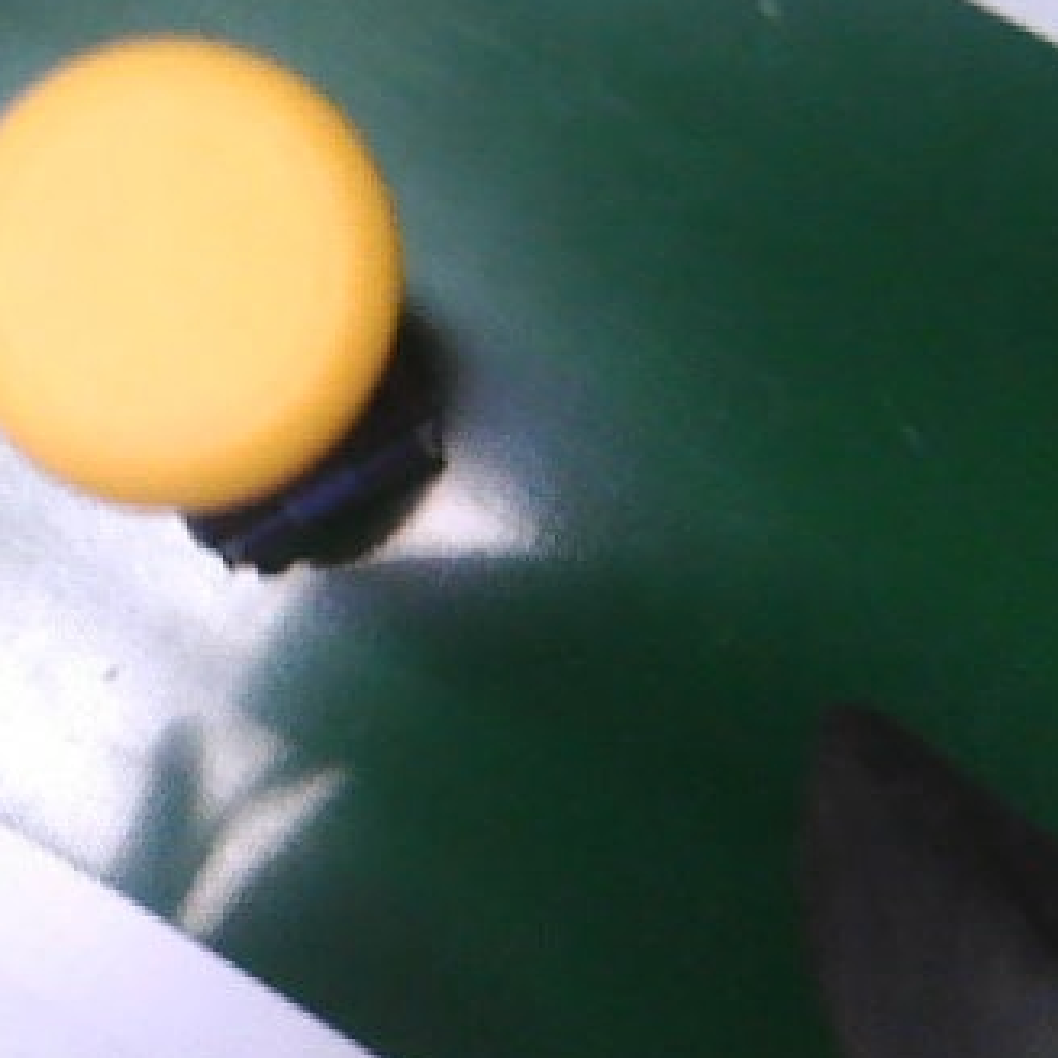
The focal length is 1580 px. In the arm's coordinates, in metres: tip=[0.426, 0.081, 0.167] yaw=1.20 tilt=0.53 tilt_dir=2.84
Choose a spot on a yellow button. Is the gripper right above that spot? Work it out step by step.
Yellow button: at (172, 249)
Spot straight below the gripper: (409, 787)
Error right in the image ≈ -0.014 m
Error up in the image ≈ 0.043 m
Image right, in the arm's axes = (cos(yaw), sin(yaw)) = (cos(1.20), sin(1.20)) = (0.362, 0.932)
Image up, in the arm's axes = (-sin(yaw), cos(yaw)) = (-0.932, 0.362)
Move = error right × image right + error up × image up = -0.014 × (0.362, 0.932) + 0.043 × (-0.932, 0.362) = (-0.045, 0.003) m
New position = tip + move = (0.426, 0.081) + (-0.045, 0.003) = (0.381, 0.084) m
Distance to move = √((-0.045)² + 0.003²) = 0.045 m
Lined up (within 0.02 m)? 0.045 ≥ 0.02, so no
